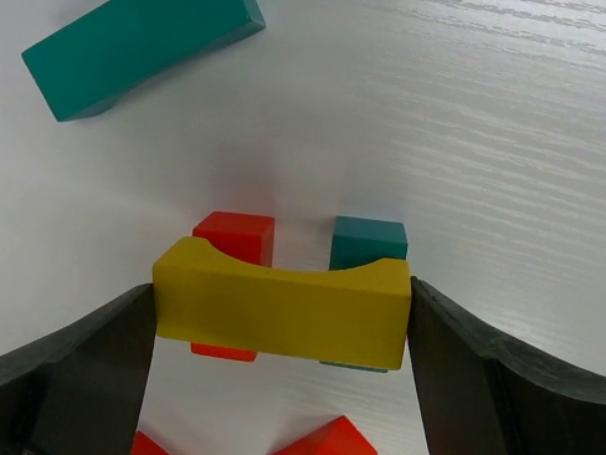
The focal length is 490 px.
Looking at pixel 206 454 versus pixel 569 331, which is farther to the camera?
pixel 206 454

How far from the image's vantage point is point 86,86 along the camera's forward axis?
159 mm

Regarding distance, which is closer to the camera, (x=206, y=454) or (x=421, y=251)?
(x=421, y=251)

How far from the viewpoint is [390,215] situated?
184mm

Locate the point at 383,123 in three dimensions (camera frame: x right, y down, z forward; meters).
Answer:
(0.028, -0.037, 0.175)

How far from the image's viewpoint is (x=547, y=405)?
0.208 feet

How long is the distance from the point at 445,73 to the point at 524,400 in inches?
4.93

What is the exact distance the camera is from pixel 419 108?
0.17 m

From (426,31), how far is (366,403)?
148mm

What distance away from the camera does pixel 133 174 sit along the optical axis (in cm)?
19.2

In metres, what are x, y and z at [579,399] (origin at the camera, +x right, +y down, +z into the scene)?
(0.034, 0.021, 0.060)

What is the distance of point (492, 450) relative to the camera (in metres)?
0.08

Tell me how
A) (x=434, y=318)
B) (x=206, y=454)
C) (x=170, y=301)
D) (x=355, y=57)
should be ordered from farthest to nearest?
1. (x=206, y=454)
2. (x=355, y=57)
3. (x=170, y=301)
4. (x=434, y=318)

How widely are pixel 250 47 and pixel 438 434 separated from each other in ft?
0.45

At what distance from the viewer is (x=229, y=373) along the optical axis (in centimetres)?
21.4

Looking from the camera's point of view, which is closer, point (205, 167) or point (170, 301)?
point (170, 301)

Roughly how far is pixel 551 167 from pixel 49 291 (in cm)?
20.8

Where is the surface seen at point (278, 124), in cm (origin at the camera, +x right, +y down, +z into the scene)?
(-0.9, -3.7, 17.9)

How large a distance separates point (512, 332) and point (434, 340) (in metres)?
0.09

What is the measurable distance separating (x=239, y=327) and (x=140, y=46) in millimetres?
92

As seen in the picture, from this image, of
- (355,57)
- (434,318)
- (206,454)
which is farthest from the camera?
(206,454)

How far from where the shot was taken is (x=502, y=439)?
77 mm

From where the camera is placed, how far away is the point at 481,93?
16.8 centimetres
